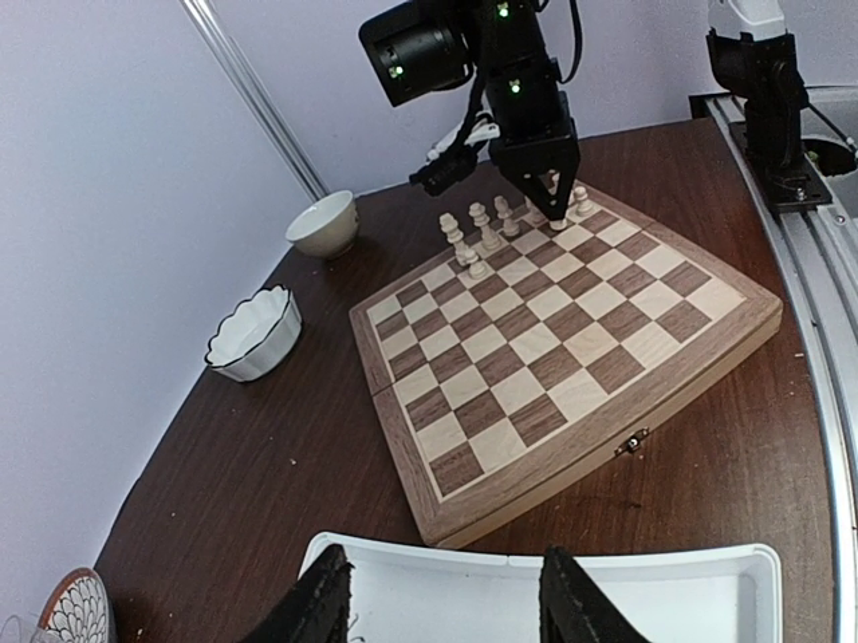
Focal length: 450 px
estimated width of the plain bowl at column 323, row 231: 98mm
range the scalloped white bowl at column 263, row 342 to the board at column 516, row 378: 301mm
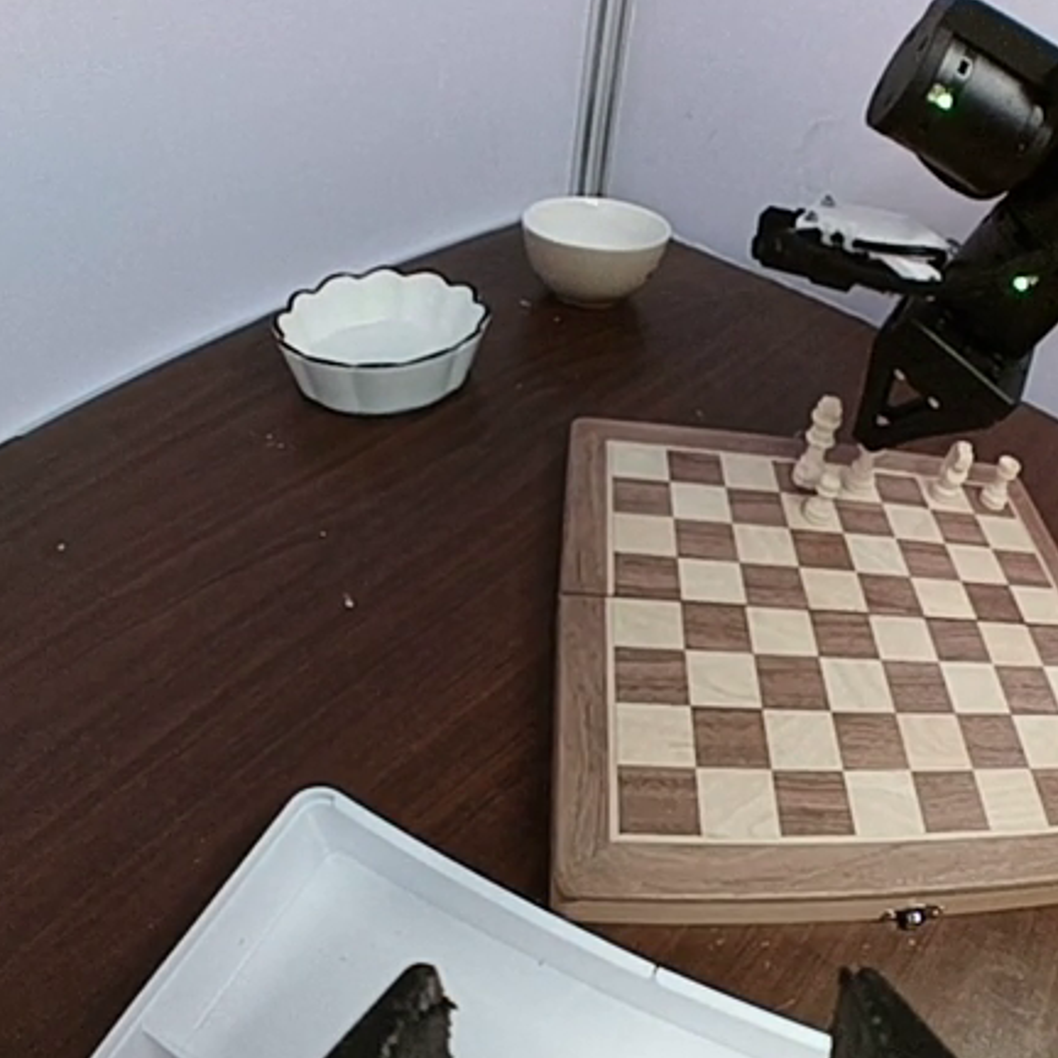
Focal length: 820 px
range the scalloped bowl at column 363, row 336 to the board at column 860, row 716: 417mm
